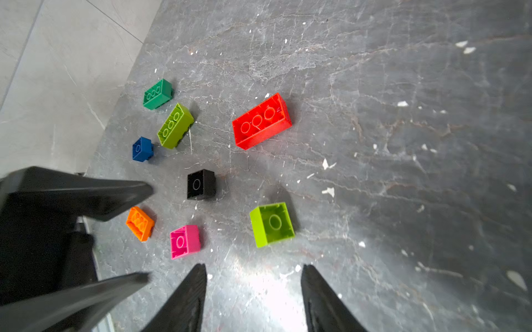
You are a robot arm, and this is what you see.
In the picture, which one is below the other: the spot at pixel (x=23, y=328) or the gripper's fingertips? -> The spot at pixel (x=23, y=328).
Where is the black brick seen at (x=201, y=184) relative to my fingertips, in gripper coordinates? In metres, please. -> Left: 0.072 m, down: 0.035 m and forward: 0.137 m.
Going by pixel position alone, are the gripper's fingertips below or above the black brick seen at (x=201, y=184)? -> Below.
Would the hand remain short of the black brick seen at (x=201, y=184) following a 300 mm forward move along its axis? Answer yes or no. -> No.
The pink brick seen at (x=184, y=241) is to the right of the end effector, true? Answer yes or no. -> No.
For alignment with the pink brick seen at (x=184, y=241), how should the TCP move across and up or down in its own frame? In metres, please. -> Left: 0.091 m and down: 0.092 m.
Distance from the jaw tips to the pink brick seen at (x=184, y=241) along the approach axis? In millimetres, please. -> About 105 mm.
